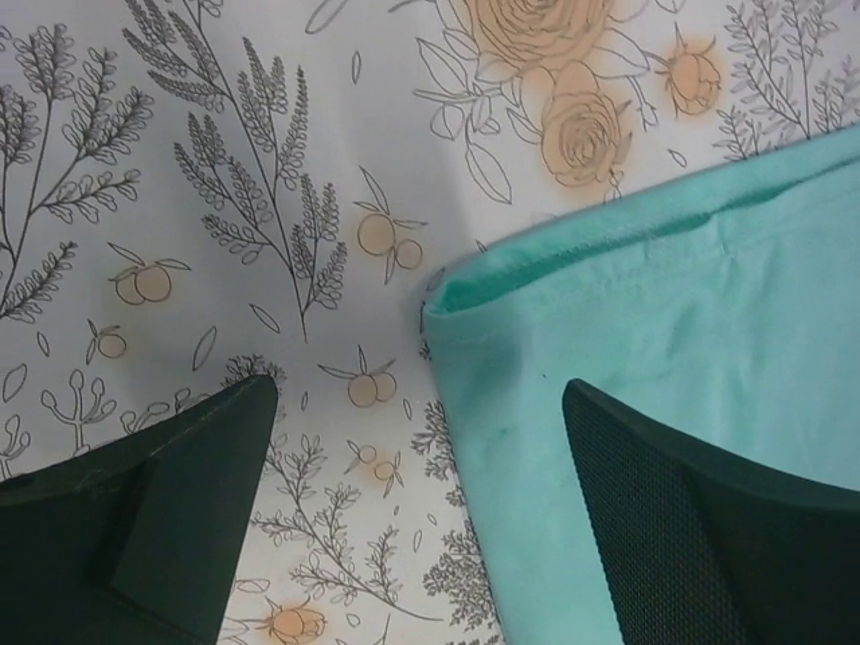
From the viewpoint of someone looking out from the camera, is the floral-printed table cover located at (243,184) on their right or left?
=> left
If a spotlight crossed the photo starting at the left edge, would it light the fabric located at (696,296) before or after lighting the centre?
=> after
